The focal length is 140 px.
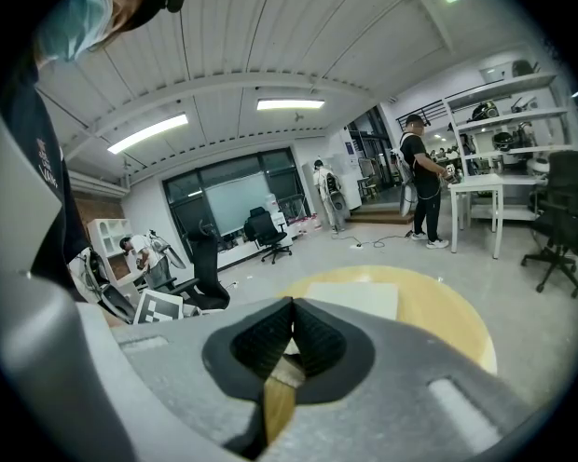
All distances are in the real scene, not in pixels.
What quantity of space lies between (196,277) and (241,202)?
2601mm

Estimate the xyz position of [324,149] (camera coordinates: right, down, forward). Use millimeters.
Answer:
(1113, -2527, 3949)

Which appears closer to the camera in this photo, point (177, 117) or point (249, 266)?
point (177, 117)

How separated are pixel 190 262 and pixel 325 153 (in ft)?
16.283

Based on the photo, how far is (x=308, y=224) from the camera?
11.486 ft

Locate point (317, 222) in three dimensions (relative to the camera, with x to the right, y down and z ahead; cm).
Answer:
(71.9, -22.4, 352.8)

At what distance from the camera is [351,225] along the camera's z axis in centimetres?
335.6

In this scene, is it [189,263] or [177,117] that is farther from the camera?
[189,263]

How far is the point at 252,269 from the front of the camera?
288.5 centimetres

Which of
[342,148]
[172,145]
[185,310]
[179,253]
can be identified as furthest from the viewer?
[342,148]

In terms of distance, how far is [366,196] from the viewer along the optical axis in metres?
4.469

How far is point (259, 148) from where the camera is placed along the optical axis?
3.426 meters

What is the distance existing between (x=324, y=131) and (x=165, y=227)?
205.25 inches

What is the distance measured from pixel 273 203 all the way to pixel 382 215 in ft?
8.469

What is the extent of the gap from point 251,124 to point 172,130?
5.291 ft

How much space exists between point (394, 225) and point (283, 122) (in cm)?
340.5

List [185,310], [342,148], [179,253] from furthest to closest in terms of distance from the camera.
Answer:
[342,148]
[179,253]
[185,310]

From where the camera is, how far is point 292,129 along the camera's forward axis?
3.348 metres

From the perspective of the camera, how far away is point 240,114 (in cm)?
214.7

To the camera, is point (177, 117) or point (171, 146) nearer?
point (177, 117)

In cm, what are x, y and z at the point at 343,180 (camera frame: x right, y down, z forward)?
(152.6, -141.9, 368.1)

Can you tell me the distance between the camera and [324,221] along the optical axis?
3.588 m

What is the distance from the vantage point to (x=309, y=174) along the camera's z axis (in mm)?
3558
